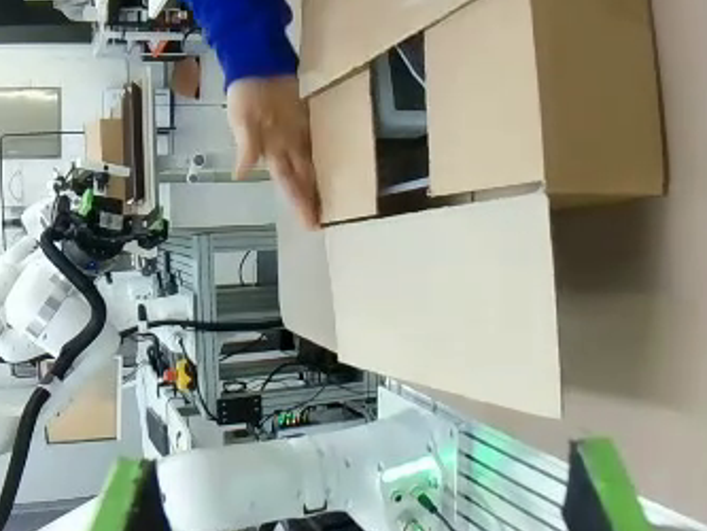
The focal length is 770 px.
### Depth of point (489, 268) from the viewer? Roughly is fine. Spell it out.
Four hundred seventy-nine millimetres.

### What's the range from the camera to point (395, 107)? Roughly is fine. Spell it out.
Six hundred nineteen millimetres.

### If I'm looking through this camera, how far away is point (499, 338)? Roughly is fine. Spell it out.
Four hundred seventy-seven millimetres.

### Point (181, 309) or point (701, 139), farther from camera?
Point (181, 309).

